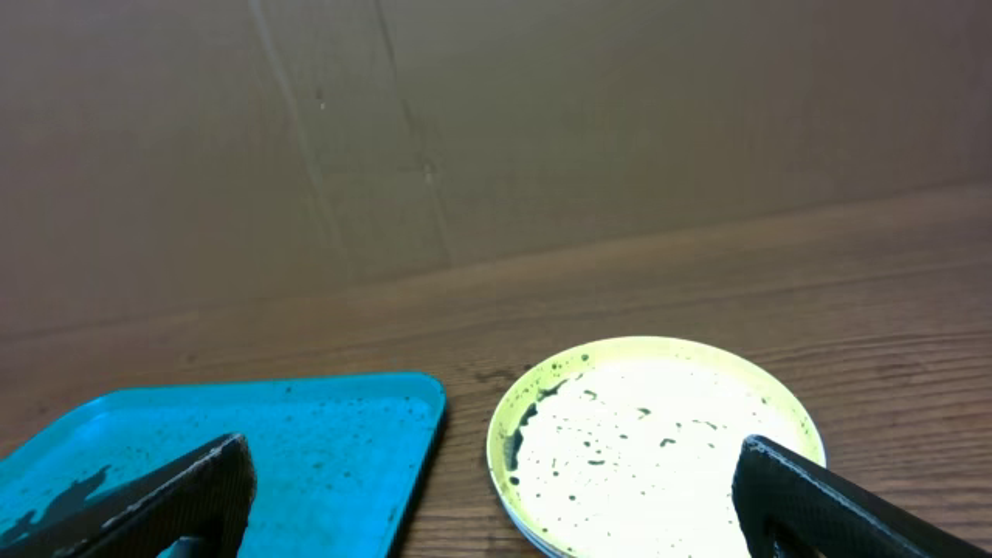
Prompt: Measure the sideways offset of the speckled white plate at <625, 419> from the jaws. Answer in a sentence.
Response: Measured sideways from the fingers, the position of the speckled white plate at <625, 419> is 8.6 centimeters to the right.

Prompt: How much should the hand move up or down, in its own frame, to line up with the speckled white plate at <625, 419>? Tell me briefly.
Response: The gripper should go 14.9 centimeters down.

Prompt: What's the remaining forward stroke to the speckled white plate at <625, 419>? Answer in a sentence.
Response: Depth-wise, along the approach, the speckled white plate at <625, 419> lies in front of the fingers by 18.8 centimeters.

